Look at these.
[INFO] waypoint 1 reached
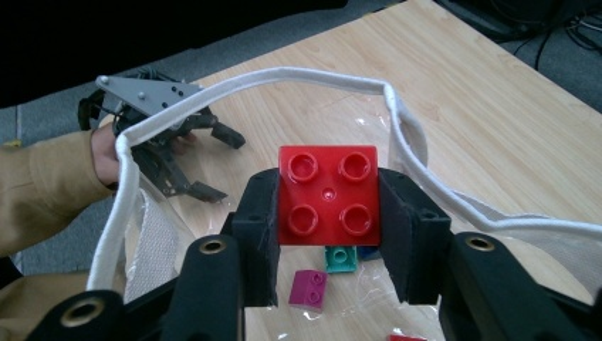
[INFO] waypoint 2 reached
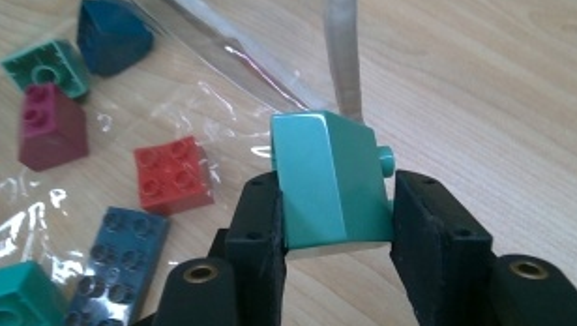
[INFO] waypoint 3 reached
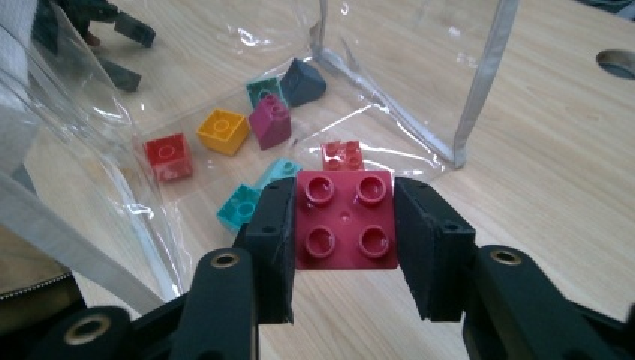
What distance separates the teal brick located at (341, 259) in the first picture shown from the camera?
30.2 cm.
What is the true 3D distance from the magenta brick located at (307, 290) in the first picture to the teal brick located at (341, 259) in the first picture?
4.6 cm.
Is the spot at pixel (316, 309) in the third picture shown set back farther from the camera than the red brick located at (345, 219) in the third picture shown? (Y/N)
Y.
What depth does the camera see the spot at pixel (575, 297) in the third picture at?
21.1 cm.
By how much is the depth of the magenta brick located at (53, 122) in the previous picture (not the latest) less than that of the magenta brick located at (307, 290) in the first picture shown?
7.1 cm.
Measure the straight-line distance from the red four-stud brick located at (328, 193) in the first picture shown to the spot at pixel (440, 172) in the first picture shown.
31.2 cm.
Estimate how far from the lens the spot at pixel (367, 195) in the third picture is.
10.6 cm.
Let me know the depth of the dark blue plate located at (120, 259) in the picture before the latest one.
19.4 cm.
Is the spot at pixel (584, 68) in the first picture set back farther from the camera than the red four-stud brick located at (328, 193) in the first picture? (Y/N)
Y.
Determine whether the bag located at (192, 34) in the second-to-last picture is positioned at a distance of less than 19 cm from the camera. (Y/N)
N.
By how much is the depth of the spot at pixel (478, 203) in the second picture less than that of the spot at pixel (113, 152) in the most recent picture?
10.4 cm.
